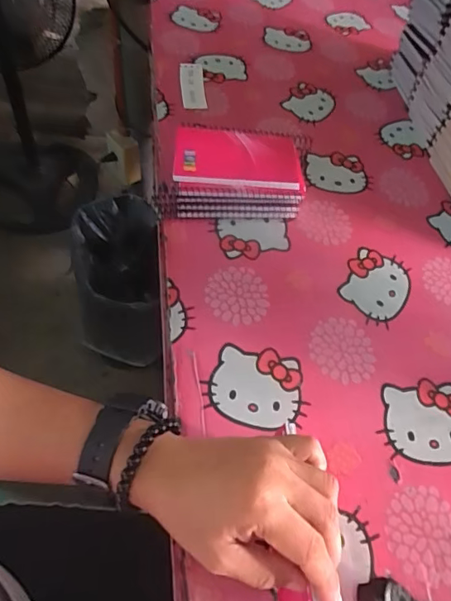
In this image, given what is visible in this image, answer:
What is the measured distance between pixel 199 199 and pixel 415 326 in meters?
0.255

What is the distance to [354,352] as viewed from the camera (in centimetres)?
45.1

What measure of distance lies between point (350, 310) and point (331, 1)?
687mm

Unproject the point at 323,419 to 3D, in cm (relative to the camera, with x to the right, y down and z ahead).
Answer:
(8.4, 10.1, 41.3)

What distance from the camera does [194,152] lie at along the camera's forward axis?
1.666ft

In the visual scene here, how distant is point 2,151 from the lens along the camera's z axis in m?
1.614

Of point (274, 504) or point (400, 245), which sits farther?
point (400, 245)

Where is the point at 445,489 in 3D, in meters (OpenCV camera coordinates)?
(0.179, 0.152, 0.386)

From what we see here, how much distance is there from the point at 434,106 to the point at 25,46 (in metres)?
1.319

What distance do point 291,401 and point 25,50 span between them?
148.9 centimetres

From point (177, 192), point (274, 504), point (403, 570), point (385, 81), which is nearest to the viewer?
point (274, 504)

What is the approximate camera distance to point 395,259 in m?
0.512

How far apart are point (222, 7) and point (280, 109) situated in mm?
296

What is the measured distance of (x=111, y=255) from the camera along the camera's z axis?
47.49 inches

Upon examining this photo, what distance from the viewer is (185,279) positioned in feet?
1.589

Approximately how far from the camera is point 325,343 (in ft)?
1.491

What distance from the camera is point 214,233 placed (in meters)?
0.520

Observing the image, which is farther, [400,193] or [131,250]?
[131,250]

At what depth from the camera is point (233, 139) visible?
525 mm

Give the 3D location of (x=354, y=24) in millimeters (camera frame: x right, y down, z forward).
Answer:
(229, -490, 803)

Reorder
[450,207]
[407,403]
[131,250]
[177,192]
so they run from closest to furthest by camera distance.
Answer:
1. [407,403]
2. [177,192]
3. [450,207]
4. [131,250]

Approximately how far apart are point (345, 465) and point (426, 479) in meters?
0.067

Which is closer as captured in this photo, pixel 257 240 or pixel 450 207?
pixel 257 240
